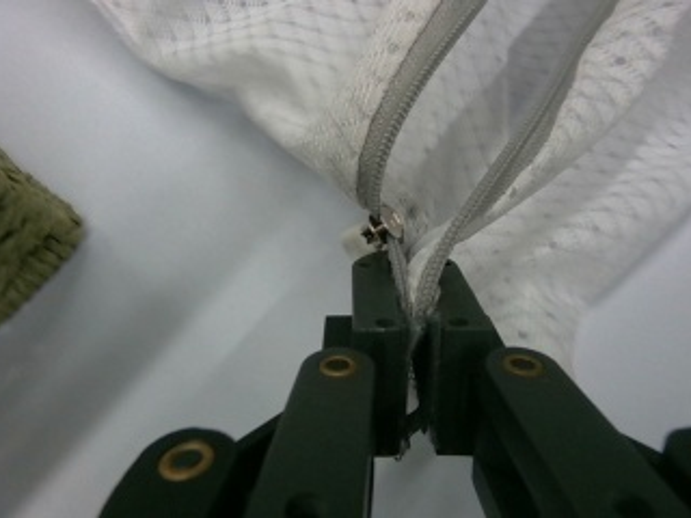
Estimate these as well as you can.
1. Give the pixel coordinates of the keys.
Not in view.
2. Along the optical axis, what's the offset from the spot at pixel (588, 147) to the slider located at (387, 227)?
-2.2 centimeters.
